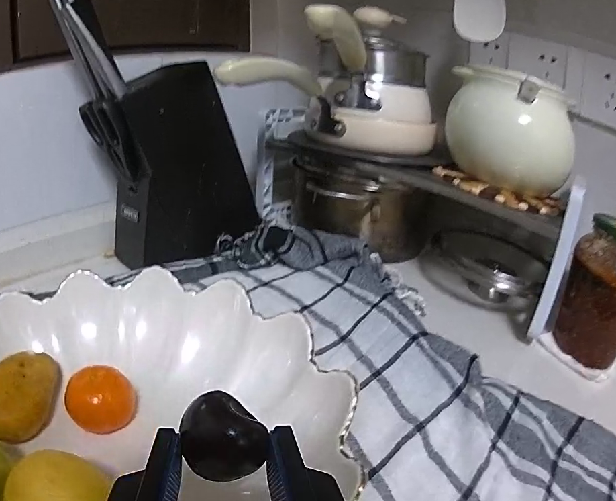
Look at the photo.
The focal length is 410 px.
> distance camera the dark plum @ (222, 436)
Approximately 102 millimeters.
> I want to know how far the point at (172, 219) is from the camera.
About 424 millimeters.
> The point at (228, 243) is further than the point at (226, 418) by how much?
Roughly 372 millimeters farther from the camera.
> I'm trying to figure out if the point at (441, 316) or the point at (410, 460) is closer to the camera. Which?
That would be the point at (410, 460).
> Is distance camera to the point at (414, 240) smaller than 900 millimeters? (Y/N)
Y.
> Determine whether the point at (114, 180) is located at a distance greater than 650 millimeters from the camera. (Y/N)
N.
